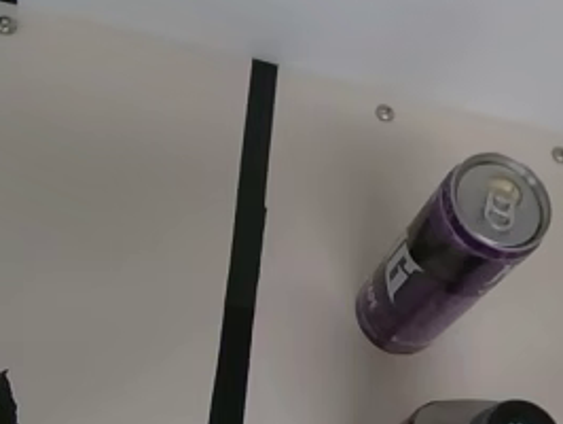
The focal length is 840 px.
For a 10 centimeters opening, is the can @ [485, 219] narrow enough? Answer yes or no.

yes

